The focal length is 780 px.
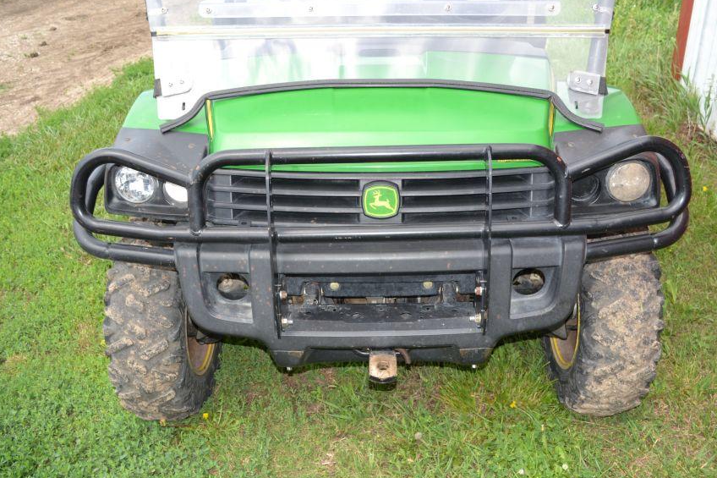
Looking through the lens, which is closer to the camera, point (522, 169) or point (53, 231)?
point (522, 169)

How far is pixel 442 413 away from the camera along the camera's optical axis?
3.66m

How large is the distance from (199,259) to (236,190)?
0.28m

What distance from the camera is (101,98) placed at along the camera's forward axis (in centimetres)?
712

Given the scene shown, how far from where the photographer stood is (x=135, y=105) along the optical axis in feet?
11.7

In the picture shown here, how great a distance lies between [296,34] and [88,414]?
6.59 feet

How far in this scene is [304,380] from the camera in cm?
394

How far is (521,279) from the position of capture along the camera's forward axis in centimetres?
314

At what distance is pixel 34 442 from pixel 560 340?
2491mm

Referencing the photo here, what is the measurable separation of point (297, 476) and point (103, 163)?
5.05 ft

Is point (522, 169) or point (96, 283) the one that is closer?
point (522, 169)

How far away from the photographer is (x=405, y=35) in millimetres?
3293

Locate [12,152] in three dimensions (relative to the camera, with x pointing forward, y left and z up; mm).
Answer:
(6368, 2829, 704)

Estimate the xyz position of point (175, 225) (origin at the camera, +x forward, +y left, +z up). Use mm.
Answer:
(2983, 702, 52)

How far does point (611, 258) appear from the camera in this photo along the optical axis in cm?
304

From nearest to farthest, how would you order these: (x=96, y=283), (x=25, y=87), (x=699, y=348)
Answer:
(x=699, y=348) → (x=96, y=283) → (x=25, y=87)

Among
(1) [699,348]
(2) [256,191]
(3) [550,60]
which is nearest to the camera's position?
(2) [256,191]

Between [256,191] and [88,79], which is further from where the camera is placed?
[88,79]

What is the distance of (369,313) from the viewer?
2959 millimetres

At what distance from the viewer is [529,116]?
9.86 feet

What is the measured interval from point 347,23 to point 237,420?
1864 mm

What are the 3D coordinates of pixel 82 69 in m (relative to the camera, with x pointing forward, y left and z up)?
(8.28, 2.93, 1.80)

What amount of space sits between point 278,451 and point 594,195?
69.5 inches
